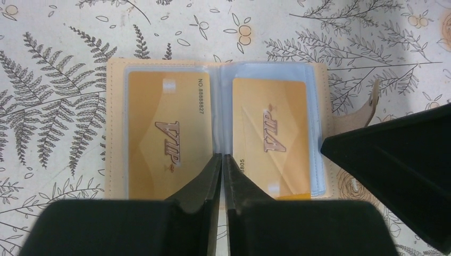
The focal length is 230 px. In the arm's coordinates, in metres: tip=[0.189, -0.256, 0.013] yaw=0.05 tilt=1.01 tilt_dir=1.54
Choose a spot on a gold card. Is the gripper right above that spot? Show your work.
Gold card: pixel (169, 111)
Spot straight below the gripper: (221, 159)
Error right in the picture ≈ -0.036 m
Error up in the picture ≈ 0.031 m
Picture right, in the arm's axes = (cos(yaw), sin(yaw)) = (cos(0.05), sin(0.05)) = (0.999, 0.050)
Picture up, in the arm's axes = (-sin(yaw), cos(yaw)) = (-0.050, 0.999)
Move = error right * picture right + error up * picture up = -0.036 * (0.999, 0.050) + 0.031 * (-0.050, 0.999) = (-0.038, 0.029) m
Target = tip + move = (0.189, -0.256) + (-0.038, 0.029) = (0.151, -0.227) m
Length of the move = sqrt((-0.038)^2 + 0.029^2) = 0.048 m
Lined up (within 0.02 m)? 0.048 >= 0.02, so no
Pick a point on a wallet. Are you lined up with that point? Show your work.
Wallet: pixel (191, 109)
Spot straight below the gripper: (221, 159)
Error right in the picture ≈ -0.021 m
Error up in the picture ≈ 0.033 m
Picture right, in the arm's axes = (cos(yaw), sin(yaw)) = (cos(0.05), sin(0.05)) = (0.999, 0.050)
Picture up, in the arm's axes = (-sin(yaw), cos(yaw)) = (-0.050, 0.999)
Move = error right * picture right + error up * picture up = -0.021 * (0.999, 0.050) + 0.033 * (-0.050, 0.999) = (-0.023, 0.032) m
Target = tip + move = (0.189, -0.256) + (-0.023, 0.032) = (0.166, -0.224) m
Length of the move = sqrt((-0.023)^2 + 0.032^2) = 0.039 m
Lined up (within 0.02 m)? 0.039 >= 0.02, so no
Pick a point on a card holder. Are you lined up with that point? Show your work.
Card holder: pixel (326, 125)
Spot straight below the gripper: (221, 159)
Error right in the picture ≈ 0.077 m
Error up in the picture ≈ 0.025 m
Picture right, in the arm's axes = (cos(yaw), sin(yaw)) = (cos(0.05), sin(0.05)) = (0.999, 0.050)
Picture up, in the arm's axes = (-sin(yaw), cos(yaw)) = (-0.050, 0.999)
Move = error right * picture right + error up * picture up = 0.077 * (0.999, 0.050) + 0.025 * (-0.050, 0.999) = (0.076, 0.029) m
Target = tip + move = (0.189, -0.256) + (0.076, 0.029) = (0.265, -0.227) m
Length of the move = sqrt(0.076^2 + 0.029^2) = 0.081 m
Lined up (within 0.02 m)? 0.081 >= 0.02, so no
